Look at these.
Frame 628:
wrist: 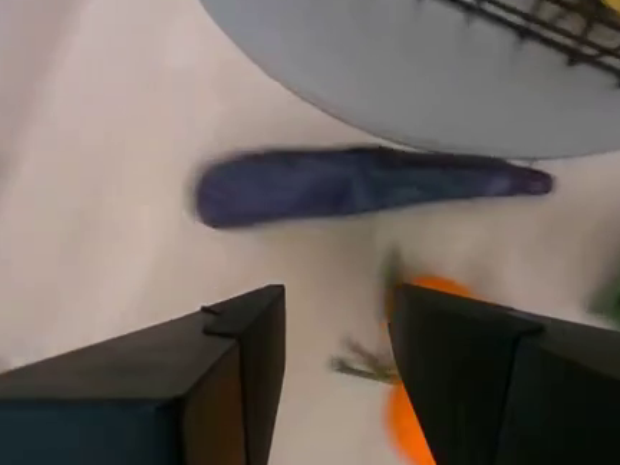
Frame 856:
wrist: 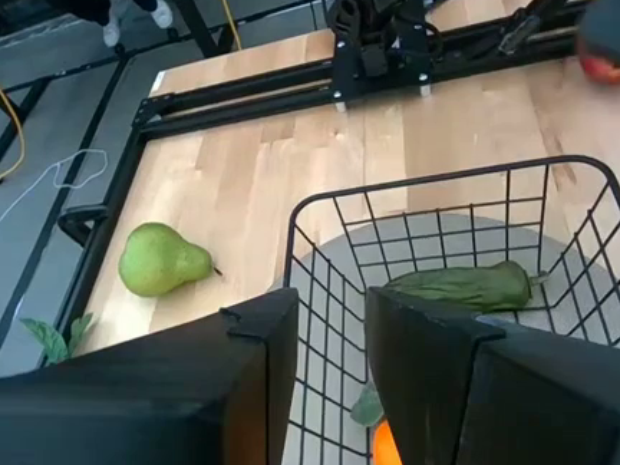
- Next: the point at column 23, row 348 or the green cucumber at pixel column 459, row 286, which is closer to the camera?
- the green cucumber at pixel column 459, row 286
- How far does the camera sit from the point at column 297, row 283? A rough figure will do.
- 49 cm
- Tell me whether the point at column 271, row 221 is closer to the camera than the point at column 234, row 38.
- yes
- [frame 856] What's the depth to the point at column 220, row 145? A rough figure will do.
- 68 cm
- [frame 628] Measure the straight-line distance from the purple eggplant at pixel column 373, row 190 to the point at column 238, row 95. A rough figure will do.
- 11 cm
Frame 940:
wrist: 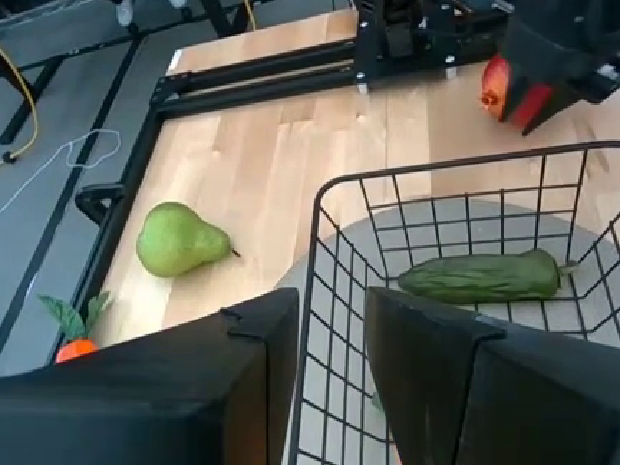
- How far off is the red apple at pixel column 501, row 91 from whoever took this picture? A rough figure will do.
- 42 cm
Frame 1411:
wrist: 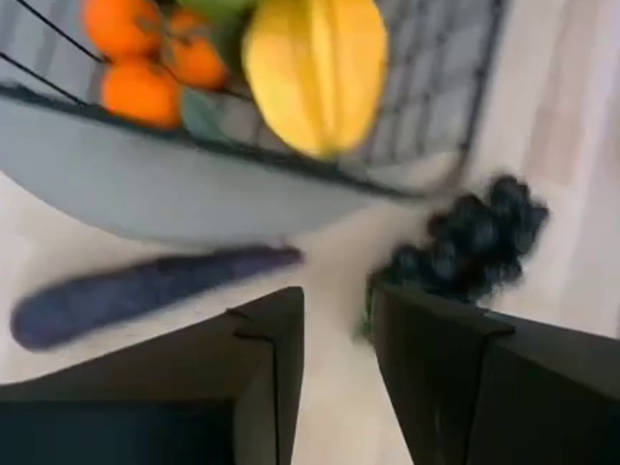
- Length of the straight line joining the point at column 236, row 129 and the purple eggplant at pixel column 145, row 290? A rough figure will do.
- 13 cm
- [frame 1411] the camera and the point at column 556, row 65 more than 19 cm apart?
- yes
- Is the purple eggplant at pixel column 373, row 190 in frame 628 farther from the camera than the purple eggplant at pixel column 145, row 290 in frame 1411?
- no
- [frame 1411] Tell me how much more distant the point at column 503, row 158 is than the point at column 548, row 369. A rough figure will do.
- 31 cm
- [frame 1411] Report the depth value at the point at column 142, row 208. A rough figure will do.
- 33 cm
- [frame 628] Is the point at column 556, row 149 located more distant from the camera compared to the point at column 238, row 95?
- no
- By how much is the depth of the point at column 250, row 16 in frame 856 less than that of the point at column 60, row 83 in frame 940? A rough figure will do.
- 54 cm
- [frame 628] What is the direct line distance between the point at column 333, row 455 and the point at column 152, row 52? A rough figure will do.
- 29 cm
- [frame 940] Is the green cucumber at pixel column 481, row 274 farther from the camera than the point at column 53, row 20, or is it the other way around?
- the point at column 53, row 20
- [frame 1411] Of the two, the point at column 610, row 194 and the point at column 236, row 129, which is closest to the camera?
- the point at column 236, row 129
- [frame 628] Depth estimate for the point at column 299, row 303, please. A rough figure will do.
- 30 cm
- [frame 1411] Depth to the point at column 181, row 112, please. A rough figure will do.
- 27 cm
